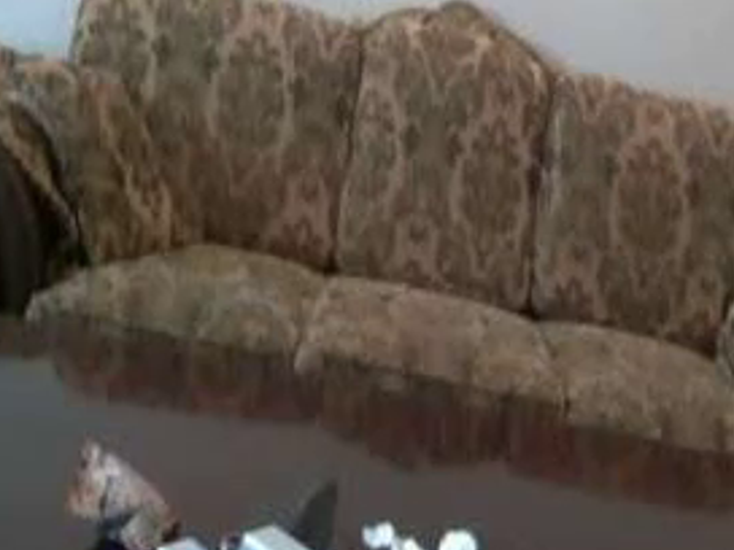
What's the distance between the spot at (371, 60) and the spot at (22, 481)? Answer in metres. Answer in JSON.
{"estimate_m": 1.55}
What's the distance between the spot at (287, 1) and the spot at (33, 297)? Answer in metres. Answer in JSON.
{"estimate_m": 0.92}
What's the distance between the spot at (584, 295) and the spot at (665, 93)? Answer in metres. Answer in JSON.
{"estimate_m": 0.50}
